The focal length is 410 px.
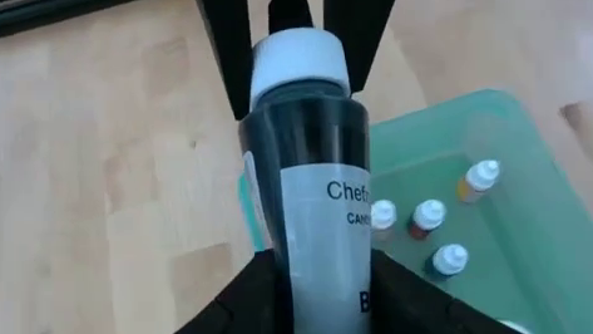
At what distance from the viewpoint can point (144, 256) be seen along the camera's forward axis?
0.304m

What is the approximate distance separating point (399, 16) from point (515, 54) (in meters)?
0.107

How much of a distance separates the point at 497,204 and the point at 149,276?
0.867ft

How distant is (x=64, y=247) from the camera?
0.311 metres

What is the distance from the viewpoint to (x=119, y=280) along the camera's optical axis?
29.7cm

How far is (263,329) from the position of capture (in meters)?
0.065

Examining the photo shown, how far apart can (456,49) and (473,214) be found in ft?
0.503

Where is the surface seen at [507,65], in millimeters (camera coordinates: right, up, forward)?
(179, 86, 358)

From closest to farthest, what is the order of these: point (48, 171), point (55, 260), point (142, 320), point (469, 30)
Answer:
point (142, 320), point (55, 260), point (48, 171), point (469, 30)

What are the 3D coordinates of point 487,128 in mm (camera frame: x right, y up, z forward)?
(135, 27, 296)

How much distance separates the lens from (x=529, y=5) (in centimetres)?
38.5

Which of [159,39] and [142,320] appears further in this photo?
[159,39]

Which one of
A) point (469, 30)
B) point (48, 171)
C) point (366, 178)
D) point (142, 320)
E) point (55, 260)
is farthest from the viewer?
point (469, 30)

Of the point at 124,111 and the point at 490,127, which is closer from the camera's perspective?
the point at 490,127

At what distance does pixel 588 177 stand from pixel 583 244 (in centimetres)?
8.0

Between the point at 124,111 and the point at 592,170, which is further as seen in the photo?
the point at 124,111

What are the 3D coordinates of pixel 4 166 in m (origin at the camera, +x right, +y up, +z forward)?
(-0.261, 0.001, 0.348)

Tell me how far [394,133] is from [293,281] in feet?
0.678

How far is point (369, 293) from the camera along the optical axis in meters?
0.088

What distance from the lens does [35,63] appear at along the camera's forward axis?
39.8cm

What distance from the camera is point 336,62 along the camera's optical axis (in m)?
0.102

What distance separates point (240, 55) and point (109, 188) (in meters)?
0.270

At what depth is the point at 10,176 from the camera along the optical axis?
1.125 feet
